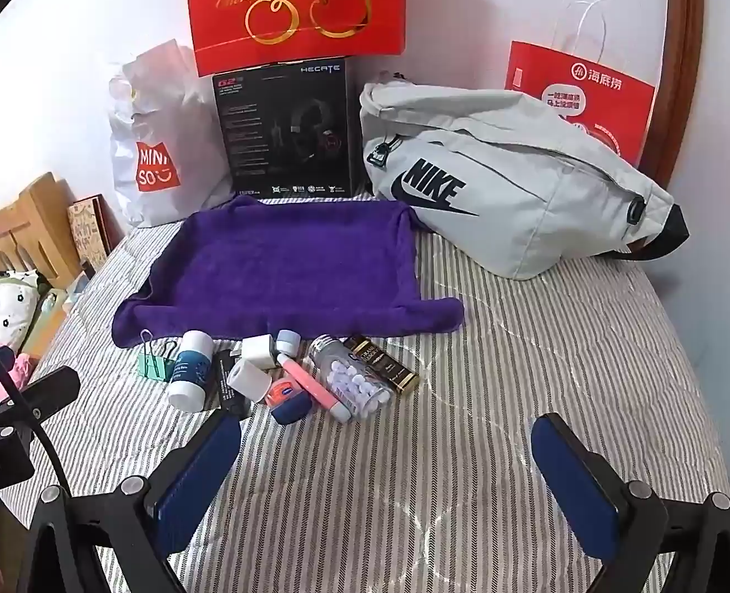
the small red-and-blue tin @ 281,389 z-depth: 27.9 centimeters
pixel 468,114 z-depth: 37.7 centimeters
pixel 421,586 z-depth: 17.2 centimeters
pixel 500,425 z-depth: 26.1 centimeters
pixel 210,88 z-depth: 45.6 centimeters
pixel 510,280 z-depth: 39.3 centimeters
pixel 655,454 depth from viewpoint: 21.2 centimeters
